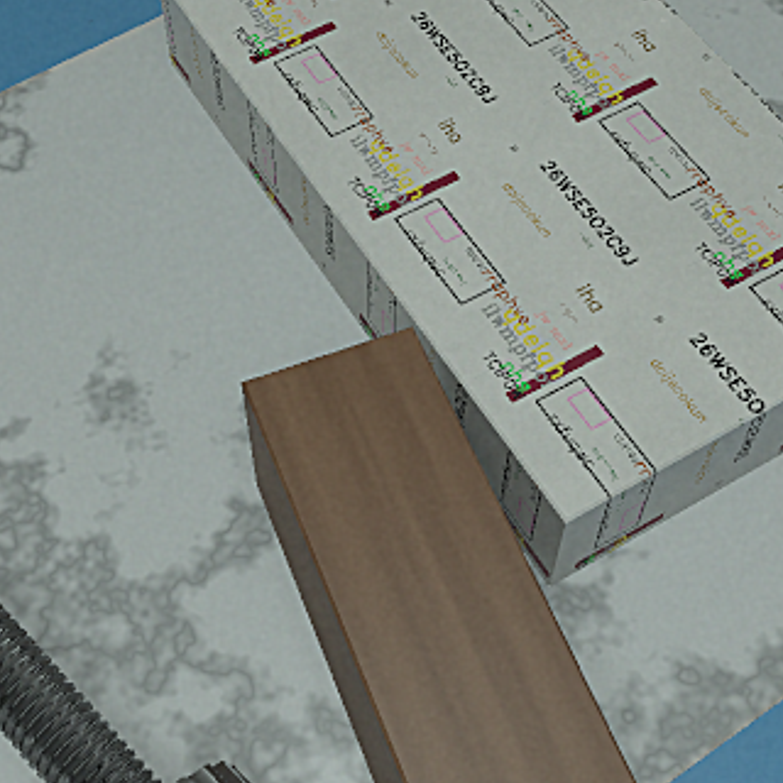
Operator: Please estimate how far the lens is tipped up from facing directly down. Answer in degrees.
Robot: 32 degrees
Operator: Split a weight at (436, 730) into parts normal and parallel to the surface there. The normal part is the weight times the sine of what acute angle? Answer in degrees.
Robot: 90 degrees
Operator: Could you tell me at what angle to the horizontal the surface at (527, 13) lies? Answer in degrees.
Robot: 0 degrees
